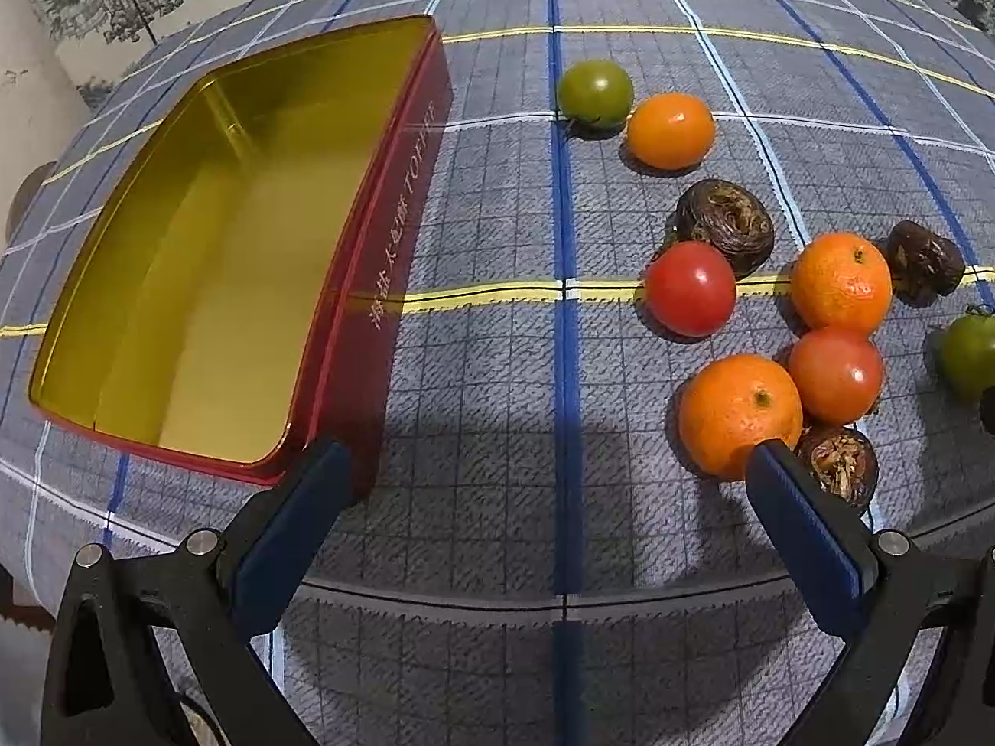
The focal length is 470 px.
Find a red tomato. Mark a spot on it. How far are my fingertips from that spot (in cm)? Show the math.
Where the fingertips would meet: at (545, 425), depth ~ 13.1 cm
Red tomato: at (687, 285), depth ~ 14.2 cm
Ahead = object depth - fingertip depth = 14.2 - 13.1 = 1.1 cm
Right of the fingertips ~ 4.4 cm
Down from the fingertips ~ -4.0 cm
Distance = sqrt(ahead**2 + right**2 + down**2) = sqrt(1.1**2 + 4.4**2 + (-4.0)**2) = 6.0 cm
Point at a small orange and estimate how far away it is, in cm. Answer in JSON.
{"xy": [738, 402], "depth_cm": 11.9}
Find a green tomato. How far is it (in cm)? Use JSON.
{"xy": [593, 91], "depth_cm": 19.6}
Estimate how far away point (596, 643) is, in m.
0.109
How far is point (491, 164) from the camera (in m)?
0.213
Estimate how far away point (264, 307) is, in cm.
18.1
